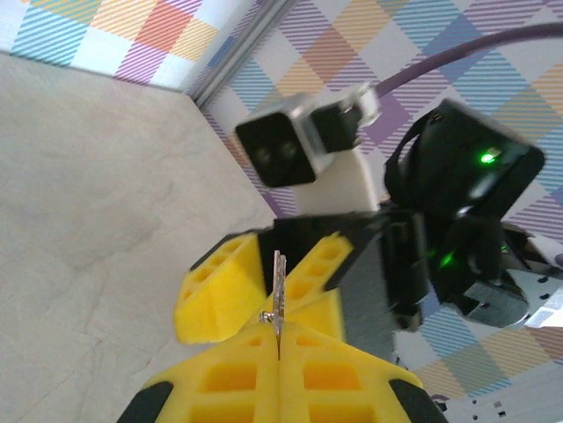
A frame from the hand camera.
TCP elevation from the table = 281mm
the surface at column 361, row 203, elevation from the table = 294mm
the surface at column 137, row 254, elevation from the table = 0mm
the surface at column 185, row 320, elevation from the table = 223mm
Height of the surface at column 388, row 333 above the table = 280mm
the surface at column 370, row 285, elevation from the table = 290mm
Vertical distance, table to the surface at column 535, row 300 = 324mm
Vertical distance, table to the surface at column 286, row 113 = 301mm
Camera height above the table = 341mm
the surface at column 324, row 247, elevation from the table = 282mm
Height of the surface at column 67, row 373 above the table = 0mm
